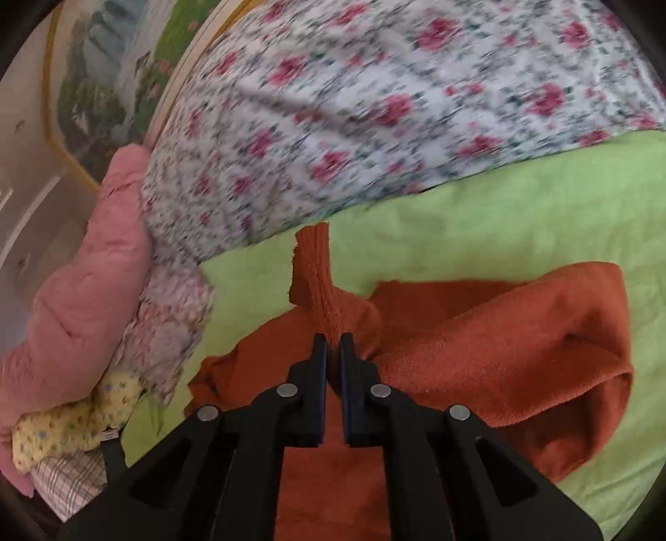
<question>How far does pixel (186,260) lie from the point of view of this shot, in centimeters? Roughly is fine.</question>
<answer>The camera sees pixel (186,260) at a depth of 70 cm.</answer>
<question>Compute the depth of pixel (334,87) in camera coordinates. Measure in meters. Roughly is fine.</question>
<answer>From the viewpoint of this photo, pixel (334,87) is 0.24 m away.</answer>
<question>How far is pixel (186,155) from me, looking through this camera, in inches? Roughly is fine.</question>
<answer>Pixel (186,155) lies at roughly 15 in from the camera.</answer>
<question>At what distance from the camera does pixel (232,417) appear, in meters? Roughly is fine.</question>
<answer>From the lens, pixel (232,417) is about 0.07 m away.</answer>
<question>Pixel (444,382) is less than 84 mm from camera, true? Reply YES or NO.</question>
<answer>NO</answer>
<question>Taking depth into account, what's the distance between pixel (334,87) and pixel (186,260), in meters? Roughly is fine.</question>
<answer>Pixel (186,260) lies at a distance from pixel (334,87) of about 0.66 m.</answer>
